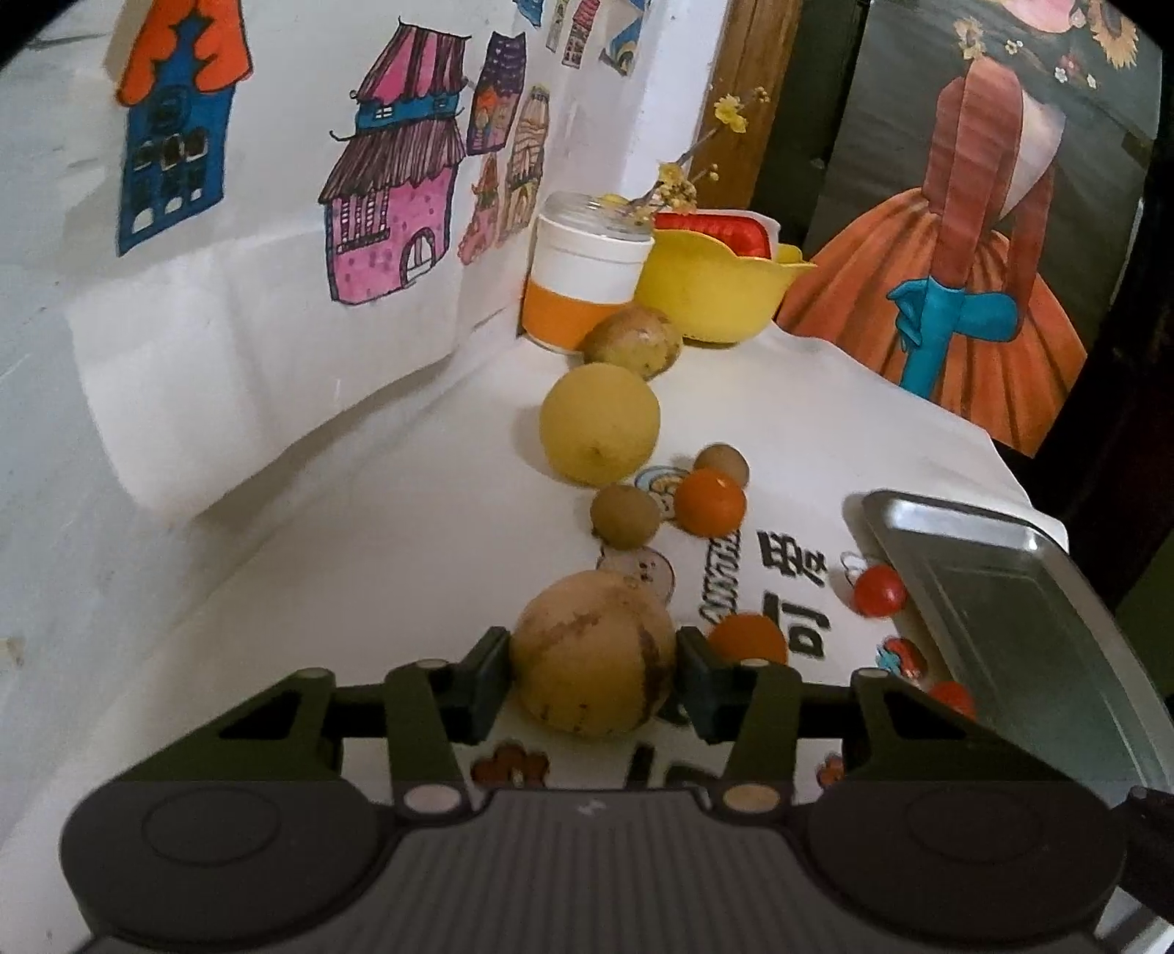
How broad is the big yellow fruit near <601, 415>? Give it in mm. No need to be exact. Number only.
53
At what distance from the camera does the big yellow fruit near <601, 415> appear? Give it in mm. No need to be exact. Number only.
229
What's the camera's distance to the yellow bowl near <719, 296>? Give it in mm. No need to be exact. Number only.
404
